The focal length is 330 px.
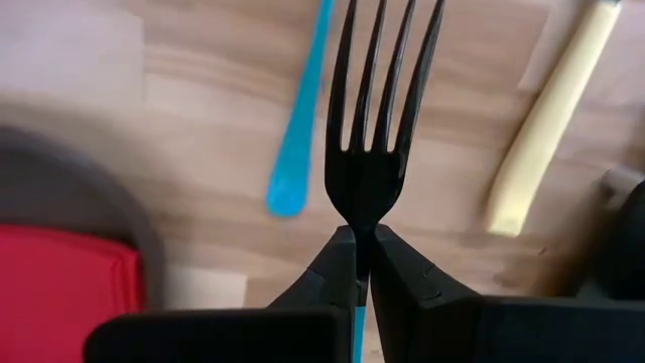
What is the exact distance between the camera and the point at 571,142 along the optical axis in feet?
0.535

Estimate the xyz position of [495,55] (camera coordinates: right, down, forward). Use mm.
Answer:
(74, -58, 146)

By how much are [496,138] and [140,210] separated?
173 millimetres

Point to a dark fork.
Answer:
(381, 111)

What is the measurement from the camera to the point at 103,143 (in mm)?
155

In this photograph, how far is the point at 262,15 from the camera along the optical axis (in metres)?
0.136

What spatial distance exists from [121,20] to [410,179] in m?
0.148

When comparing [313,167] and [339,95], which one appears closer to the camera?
[339,95]

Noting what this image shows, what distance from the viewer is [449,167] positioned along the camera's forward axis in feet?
0.548

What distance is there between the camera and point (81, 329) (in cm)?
18.9

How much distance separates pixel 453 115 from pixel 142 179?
0.156m

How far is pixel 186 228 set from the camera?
0.575ft

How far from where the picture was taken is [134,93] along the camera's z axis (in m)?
0.147

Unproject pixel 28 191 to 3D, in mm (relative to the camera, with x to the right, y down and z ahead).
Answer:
(-151, 3, 162)

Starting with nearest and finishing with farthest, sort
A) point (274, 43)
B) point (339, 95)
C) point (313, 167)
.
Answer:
point (339, 95) → point (274, 43) → point (313, 167)

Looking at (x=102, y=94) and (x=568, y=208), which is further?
(x=568, y=208)

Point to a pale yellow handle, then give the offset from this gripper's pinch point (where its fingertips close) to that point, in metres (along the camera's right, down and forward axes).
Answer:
(550,115), offset (0.092, -0.051, 0.042)

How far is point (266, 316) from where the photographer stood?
34 millimetres

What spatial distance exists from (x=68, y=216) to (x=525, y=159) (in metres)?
0.234

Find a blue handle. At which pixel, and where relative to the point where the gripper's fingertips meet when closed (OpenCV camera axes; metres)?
[300, 131], offset (-0.025, -0.044, 0.046)
